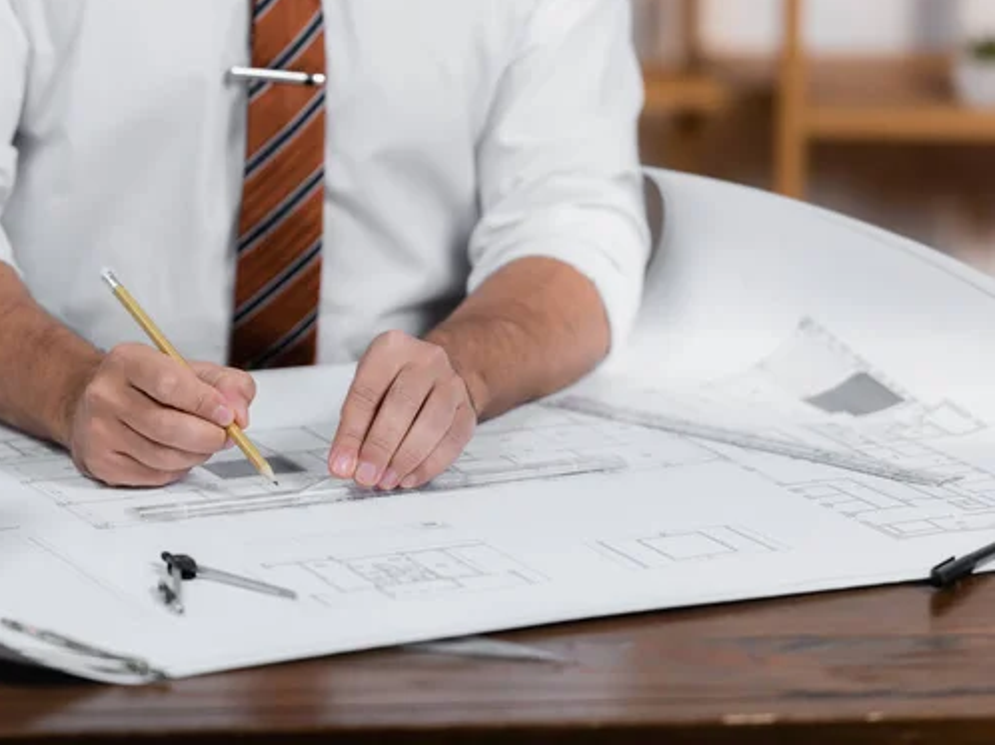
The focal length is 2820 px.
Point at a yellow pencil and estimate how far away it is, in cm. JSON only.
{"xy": [180, 358], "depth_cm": 164.1}
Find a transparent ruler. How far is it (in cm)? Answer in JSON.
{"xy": [752, 442], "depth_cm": 169.6}
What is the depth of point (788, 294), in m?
1.903
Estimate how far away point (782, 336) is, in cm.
187.4
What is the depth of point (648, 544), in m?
1.496
